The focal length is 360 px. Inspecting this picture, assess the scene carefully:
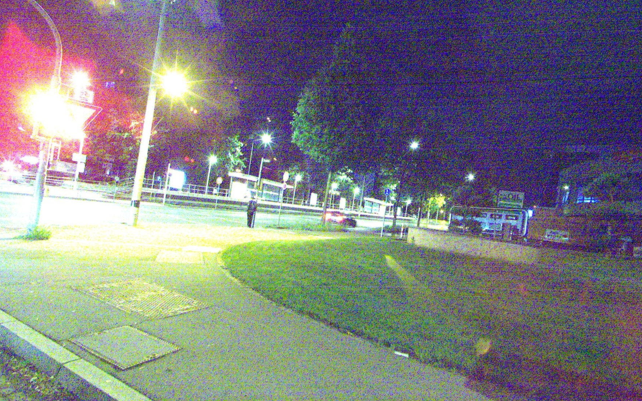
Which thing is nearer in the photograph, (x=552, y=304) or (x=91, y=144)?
(x=552, y=304)

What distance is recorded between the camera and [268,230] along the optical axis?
18.6 metres

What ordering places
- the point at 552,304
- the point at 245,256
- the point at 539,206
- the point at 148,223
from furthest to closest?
1. the point at 539,206
2. the point at 148,223
3. the point at 245,256
4. the point at 552,304

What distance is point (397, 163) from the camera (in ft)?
117

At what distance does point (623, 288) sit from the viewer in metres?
6.19

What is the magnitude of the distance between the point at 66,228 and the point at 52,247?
4.19 m

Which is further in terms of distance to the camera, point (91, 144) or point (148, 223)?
point (91, 144)

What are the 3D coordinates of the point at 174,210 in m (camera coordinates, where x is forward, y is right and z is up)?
(25.23, -10.40, -0.68)

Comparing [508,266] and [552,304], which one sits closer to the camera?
[552,304]

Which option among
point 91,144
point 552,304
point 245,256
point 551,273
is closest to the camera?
point 552,304

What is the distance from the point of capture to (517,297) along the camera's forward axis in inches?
210

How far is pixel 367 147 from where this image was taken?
78.0 feet

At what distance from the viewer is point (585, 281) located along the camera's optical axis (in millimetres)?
6296

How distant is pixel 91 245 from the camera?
26.7 ft

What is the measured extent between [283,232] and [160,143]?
36.2m

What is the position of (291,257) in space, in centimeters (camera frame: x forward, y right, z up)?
(782, -65, -120)

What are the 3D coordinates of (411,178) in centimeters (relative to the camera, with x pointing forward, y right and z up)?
(3717, 933, 214)

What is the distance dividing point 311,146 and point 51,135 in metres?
18.5

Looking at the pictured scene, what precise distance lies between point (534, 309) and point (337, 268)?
3.09m

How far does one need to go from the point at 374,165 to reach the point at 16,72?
146ft

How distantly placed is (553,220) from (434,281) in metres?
60.9

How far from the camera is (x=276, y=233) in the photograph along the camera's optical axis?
673 inches

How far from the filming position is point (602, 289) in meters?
5.96
